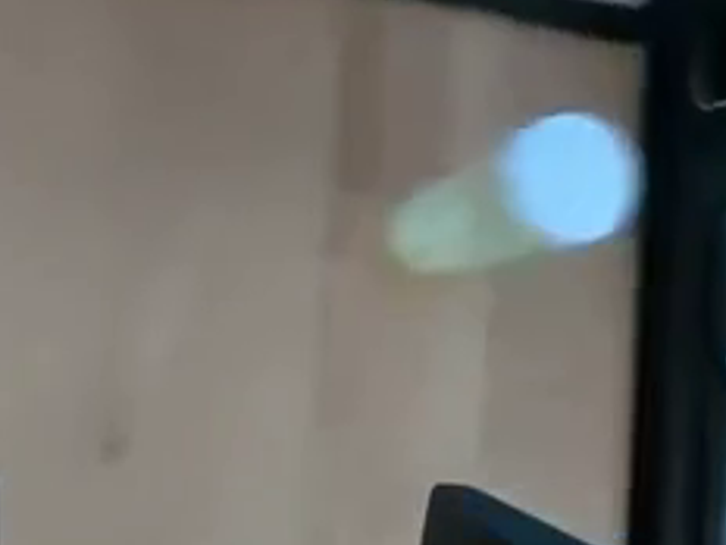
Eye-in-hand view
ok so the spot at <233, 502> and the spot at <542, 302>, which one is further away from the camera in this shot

spot at <542, 302>

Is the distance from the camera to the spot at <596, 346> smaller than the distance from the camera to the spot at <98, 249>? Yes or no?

no

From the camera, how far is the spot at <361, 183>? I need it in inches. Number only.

10.7

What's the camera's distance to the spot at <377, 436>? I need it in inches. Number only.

10.4

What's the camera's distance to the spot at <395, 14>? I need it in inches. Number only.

11.2

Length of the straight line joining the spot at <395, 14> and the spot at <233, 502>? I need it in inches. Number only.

5.4

